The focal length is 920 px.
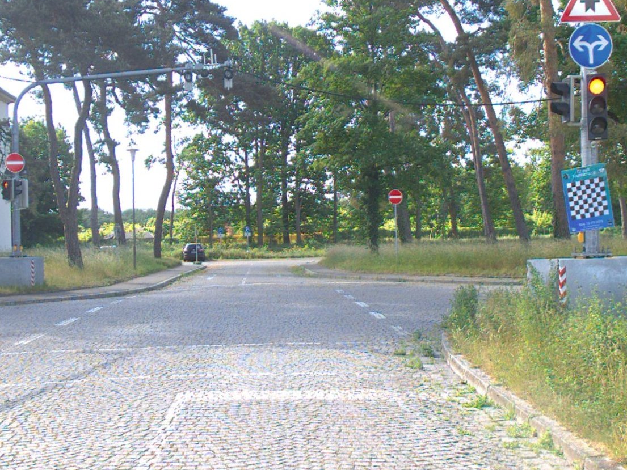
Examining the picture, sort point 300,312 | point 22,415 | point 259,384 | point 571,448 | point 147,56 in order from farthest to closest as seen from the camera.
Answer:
point 147,56 → point 300,312 → point 259,384 → point 22,415 → point 571,448

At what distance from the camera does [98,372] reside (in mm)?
10901

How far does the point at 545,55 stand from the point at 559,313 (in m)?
27.9

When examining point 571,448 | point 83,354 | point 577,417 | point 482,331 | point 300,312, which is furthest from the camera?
point 300,312

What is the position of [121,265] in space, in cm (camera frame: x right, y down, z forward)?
(-834, 125, 3948)

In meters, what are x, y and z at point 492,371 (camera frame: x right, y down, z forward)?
(1.90, 1.38, 9.78)

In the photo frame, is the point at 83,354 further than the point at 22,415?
Yes

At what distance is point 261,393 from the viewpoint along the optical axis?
919 cm

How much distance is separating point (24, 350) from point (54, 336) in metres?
1.84

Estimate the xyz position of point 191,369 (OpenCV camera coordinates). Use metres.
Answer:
(-1.45, 1.52, 10.87)

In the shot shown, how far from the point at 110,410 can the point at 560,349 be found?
4315 mm

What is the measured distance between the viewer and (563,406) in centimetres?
756

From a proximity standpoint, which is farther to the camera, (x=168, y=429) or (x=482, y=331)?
(x=482, y=331)

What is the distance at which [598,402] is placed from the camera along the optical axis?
705cm

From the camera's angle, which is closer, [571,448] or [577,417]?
[571,448]

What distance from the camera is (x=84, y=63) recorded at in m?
31.6

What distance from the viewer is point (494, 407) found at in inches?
331

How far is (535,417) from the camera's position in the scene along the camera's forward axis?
7.72m

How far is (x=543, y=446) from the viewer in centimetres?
704

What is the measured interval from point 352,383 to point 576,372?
2.51 m

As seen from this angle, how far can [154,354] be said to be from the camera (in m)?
12.5

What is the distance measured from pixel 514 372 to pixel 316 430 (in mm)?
2593

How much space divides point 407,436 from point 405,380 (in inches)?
119
